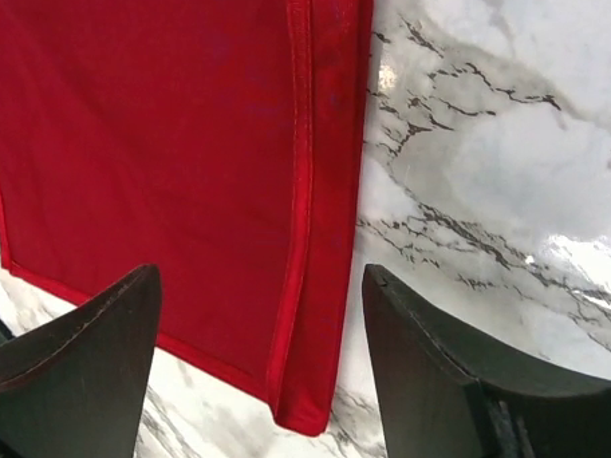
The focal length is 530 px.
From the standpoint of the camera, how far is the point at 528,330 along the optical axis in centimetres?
17.8

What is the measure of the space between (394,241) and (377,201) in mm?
16

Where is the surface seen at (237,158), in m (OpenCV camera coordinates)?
(-0.026, -0.028, 0.204)

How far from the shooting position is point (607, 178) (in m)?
0.147

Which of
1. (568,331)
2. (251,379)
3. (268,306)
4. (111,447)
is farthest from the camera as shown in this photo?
(251,379)

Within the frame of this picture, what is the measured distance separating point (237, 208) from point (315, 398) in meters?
0.092

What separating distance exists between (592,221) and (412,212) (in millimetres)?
54

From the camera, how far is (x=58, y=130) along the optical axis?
0.827 ft

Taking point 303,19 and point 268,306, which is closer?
point 303,19

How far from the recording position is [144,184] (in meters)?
0.236

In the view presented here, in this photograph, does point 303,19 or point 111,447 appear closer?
point 111,447

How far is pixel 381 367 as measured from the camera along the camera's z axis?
12.3cm

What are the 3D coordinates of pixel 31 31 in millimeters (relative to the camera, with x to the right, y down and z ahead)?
(-126, -91, 231)

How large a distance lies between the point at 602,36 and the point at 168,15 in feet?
0.468

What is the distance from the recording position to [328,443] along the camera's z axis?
0.829ft

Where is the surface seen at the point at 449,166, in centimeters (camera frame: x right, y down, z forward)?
(4.5, -2.0, 16.8)

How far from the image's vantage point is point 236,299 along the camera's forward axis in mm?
237

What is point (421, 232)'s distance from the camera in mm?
182

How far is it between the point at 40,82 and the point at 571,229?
233 mm

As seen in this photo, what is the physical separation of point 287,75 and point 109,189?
121mm

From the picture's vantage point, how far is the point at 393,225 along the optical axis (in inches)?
7.34

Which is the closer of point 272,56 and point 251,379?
point 272,56

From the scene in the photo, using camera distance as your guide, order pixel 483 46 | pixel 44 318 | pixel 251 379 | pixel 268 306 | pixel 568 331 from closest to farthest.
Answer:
1. pixel 483 46
2. pixel 568 331
3. pixel 268 306
4. pixel 251 379
5. pixel 44 318
